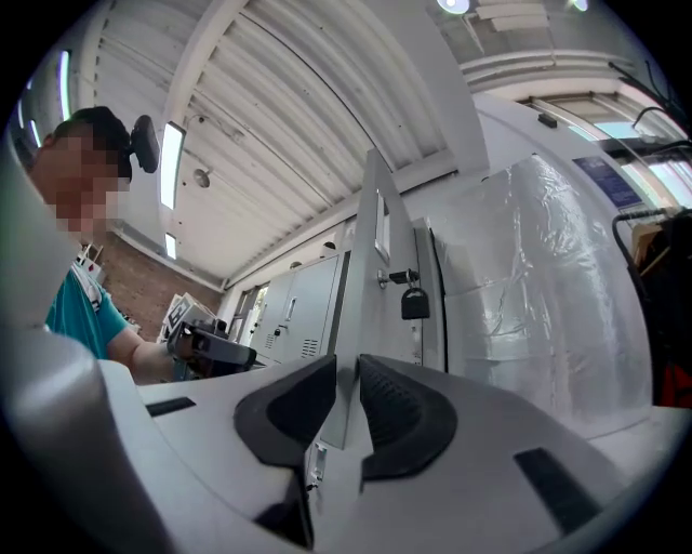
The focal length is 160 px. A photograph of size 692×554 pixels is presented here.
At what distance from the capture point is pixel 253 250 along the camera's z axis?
2.682 m

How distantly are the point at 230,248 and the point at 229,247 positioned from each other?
36 millimetres

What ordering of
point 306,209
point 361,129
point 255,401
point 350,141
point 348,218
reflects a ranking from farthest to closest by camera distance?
point 306,209 → point 348,218 → point 350,141 → point 361,129 → point 255,401

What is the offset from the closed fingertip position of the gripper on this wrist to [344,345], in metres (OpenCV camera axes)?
(0.004, -0.001, 0.009)

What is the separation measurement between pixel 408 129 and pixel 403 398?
1.501m

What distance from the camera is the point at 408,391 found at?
0.204ft

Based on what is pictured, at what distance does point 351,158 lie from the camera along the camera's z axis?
3.981 feet

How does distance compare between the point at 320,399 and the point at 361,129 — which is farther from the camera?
the point at 361,129

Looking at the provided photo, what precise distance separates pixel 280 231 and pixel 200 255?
107.58 inches

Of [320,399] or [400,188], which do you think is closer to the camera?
[320,399]

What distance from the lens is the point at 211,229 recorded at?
7.389 ft

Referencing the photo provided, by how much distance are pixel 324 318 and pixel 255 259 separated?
294.7 centimetres

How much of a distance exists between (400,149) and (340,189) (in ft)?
2.224

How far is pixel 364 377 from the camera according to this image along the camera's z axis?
0.100 meters

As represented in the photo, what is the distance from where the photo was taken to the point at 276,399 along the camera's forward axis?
5.6cm

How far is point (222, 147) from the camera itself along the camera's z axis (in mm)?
1097

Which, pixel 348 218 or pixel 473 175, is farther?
pixel 348 218

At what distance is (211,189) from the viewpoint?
1.540 meters

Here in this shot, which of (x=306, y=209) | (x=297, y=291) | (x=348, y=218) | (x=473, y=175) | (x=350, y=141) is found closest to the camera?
(x=297, y=291)

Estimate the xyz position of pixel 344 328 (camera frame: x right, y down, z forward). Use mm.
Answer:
(-3, 41, 121)

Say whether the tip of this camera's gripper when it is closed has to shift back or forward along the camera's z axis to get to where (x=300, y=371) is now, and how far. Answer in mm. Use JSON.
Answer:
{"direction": "back", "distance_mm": 26}

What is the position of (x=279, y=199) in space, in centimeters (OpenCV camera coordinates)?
(-77.9, -86.0, 167.9)

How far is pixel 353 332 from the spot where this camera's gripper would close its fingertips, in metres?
0.018

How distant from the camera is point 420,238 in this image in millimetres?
408

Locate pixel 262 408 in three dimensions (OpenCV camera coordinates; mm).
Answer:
(-34, 52, 49)

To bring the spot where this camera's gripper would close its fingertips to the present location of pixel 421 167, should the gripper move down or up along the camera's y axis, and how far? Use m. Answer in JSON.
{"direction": "up", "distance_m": 0.900}

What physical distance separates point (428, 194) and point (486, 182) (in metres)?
0.796
